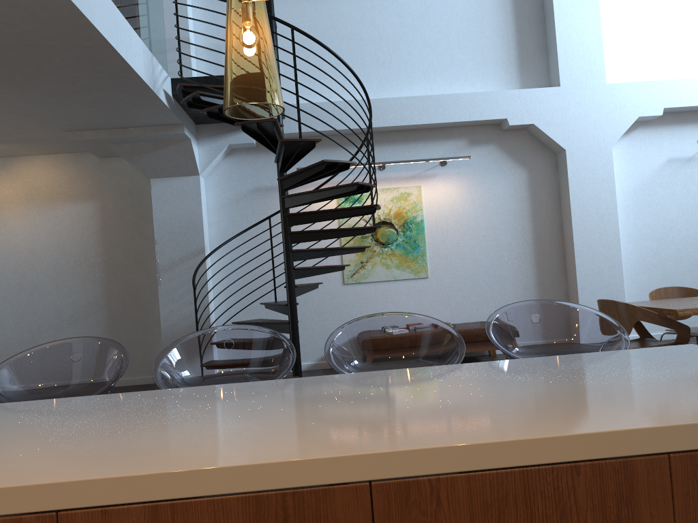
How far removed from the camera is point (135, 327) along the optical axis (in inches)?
301

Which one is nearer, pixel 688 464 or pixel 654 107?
pixel 688 464

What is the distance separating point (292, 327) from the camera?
6.23 metres

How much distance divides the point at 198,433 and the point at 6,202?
7.51m

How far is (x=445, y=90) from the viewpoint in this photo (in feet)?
25.9

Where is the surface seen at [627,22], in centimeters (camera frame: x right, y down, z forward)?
(370, -319, 804)

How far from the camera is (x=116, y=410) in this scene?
66.2 inches

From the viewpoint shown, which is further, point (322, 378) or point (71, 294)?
point (71, 294)

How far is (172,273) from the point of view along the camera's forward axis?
7390 mm

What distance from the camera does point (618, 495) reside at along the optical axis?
1123 mm

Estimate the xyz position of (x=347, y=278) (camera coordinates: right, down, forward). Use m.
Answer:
(-0.01, 0.21, 7.77)

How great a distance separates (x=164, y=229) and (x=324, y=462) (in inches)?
265

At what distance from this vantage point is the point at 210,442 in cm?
126

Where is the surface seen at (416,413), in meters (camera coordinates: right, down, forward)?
(0.15, 0.35, 1.38)

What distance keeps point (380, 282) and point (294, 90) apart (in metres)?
2.71

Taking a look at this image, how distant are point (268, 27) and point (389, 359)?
1434mm

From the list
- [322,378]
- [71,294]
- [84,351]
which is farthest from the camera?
[71,294]

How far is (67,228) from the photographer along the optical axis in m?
7.64

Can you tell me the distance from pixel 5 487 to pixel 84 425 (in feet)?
1.47

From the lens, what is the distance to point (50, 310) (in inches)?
299

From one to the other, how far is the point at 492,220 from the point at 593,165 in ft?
4.66

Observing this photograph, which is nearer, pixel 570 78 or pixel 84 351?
pixel 84 351

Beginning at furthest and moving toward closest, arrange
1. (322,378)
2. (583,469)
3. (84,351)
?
(84,351) > (322,378) > (583,469)
